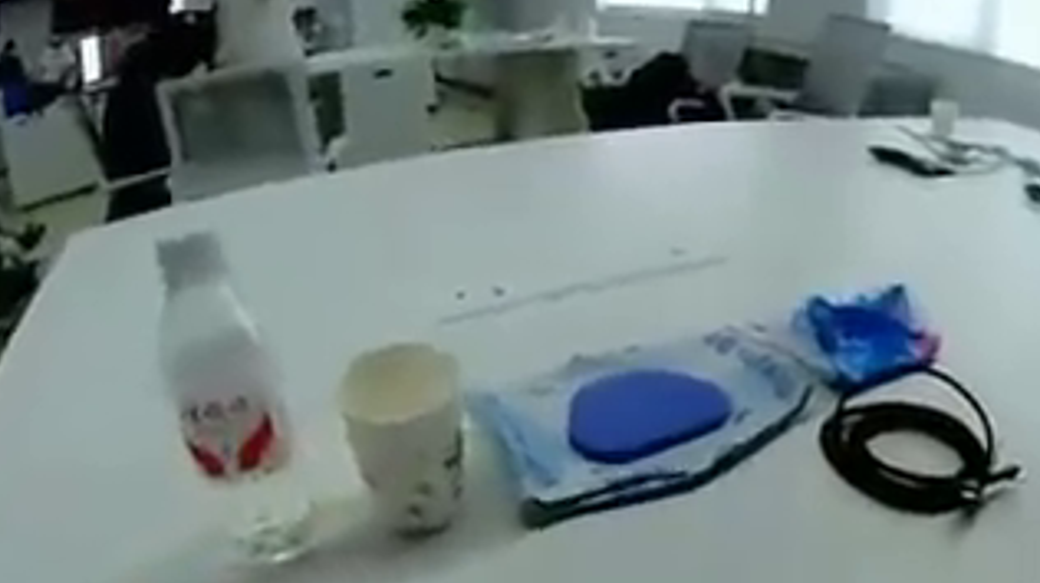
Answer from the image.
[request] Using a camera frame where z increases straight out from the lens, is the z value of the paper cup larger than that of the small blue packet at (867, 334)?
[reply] no
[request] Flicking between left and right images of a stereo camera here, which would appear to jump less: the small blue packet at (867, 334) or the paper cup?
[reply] the small blue packet
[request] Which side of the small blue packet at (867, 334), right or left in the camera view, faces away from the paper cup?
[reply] right
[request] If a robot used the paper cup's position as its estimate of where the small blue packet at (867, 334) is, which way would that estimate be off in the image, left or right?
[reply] left
